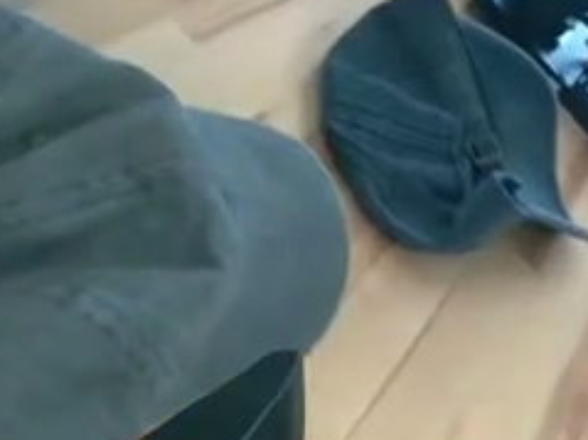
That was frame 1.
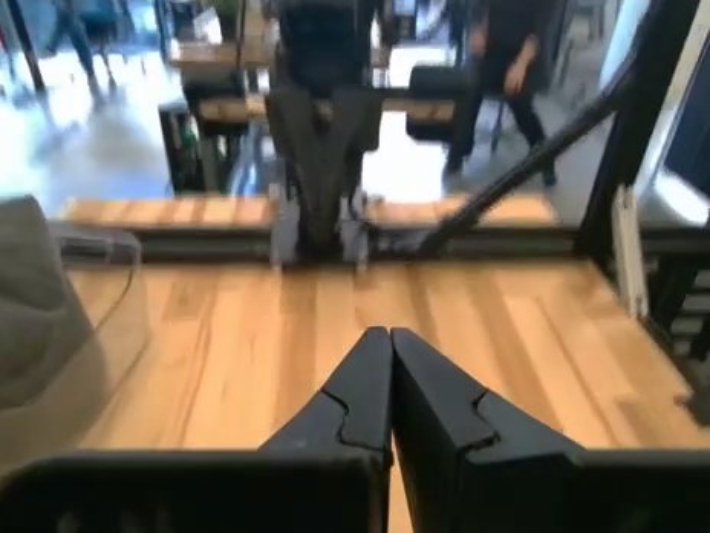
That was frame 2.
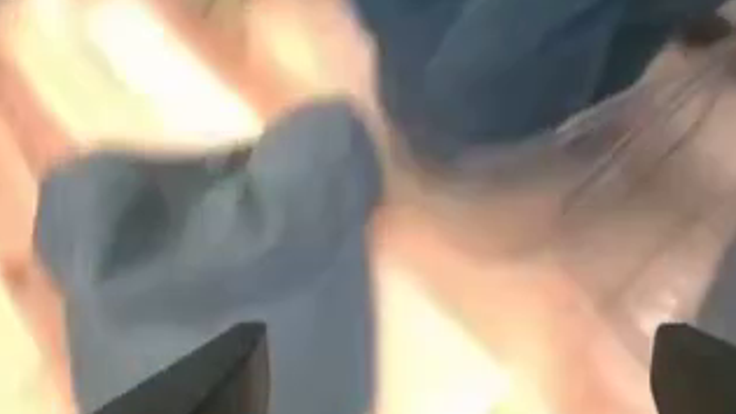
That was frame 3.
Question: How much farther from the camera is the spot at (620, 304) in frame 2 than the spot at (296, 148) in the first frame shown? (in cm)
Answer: 19.1 centimetres

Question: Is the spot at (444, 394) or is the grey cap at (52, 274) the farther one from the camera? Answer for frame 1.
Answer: The spot at (444, 394)

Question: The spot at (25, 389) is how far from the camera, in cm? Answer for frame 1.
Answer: Approximately 26.4 centimetres

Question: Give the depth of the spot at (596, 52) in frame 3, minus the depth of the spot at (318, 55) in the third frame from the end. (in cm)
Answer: -22.0 centimetres

